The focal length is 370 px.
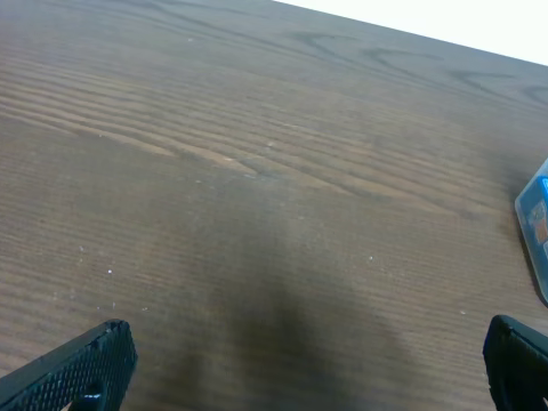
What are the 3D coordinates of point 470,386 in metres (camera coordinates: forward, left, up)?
(0.192, -0.107, -0.098)

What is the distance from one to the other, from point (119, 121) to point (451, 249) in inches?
10.64

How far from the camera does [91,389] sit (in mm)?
87

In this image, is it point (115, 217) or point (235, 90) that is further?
point (235, 90)

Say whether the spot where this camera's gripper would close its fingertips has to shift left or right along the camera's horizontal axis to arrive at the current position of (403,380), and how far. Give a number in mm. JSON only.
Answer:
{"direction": "right", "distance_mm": 63}

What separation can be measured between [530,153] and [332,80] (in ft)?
0.69

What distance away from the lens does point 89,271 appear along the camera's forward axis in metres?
0.21

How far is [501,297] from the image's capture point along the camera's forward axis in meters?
0.23

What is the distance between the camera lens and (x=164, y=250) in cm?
22.8

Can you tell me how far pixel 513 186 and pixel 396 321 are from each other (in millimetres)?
188

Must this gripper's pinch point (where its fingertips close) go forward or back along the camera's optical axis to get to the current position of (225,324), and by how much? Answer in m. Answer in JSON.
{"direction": "forward", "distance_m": 0.106}

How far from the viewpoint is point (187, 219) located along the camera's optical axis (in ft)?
0.80

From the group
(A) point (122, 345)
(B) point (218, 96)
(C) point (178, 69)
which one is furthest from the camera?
(C) point (178, 69)

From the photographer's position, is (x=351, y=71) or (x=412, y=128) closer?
(x=412, y=128)

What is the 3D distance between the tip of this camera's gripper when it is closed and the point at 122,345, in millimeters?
46

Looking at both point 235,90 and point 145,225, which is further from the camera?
point 235,90

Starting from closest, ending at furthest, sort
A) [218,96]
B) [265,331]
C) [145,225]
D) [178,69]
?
[265,331] → [145,225] → [218,96] → [178,69]

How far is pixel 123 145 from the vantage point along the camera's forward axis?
0.932 ft

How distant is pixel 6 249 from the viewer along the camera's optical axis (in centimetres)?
21.7

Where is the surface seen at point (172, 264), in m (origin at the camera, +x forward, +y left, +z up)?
(0.223, 0.059, -0.035)

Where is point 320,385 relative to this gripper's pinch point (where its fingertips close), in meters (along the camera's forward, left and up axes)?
(0.091, -0.017, -0.057)

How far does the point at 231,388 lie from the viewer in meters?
0.18

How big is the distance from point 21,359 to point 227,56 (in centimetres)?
31.7

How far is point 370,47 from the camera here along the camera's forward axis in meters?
0.45

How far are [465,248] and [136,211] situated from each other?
0.745 ft

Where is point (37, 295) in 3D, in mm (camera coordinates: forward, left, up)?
(202, 124, -47)

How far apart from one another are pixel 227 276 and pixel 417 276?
0.12 meters
